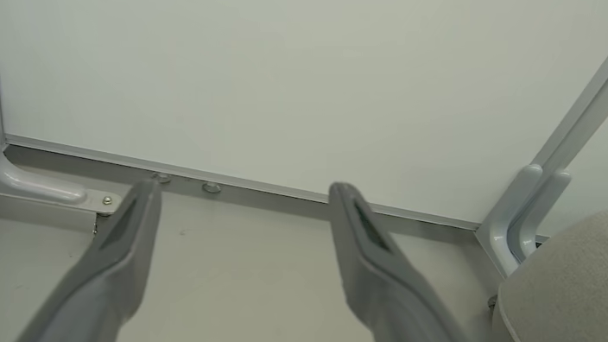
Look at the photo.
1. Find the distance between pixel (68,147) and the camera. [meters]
Somewhere near 0.701 m.
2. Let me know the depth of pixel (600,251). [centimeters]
It's 57.0 cm away.
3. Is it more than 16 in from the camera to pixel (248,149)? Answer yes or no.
Yes.
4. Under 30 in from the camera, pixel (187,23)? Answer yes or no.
Yes.
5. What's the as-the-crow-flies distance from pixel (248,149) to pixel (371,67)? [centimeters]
Around 24.4 cm.
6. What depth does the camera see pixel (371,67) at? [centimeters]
It's 69.7 cm away.
